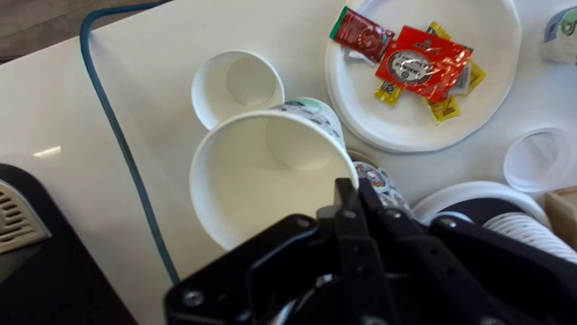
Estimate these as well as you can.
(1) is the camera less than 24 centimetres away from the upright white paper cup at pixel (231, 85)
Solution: No
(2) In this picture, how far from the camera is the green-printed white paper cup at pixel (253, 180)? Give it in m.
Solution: 0.241
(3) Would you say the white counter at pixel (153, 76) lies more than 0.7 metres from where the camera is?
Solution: No
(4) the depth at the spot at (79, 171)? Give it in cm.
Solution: 47.0
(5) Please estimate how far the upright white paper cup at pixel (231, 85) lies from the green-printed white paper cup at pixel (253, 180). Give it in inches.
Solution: 8.2
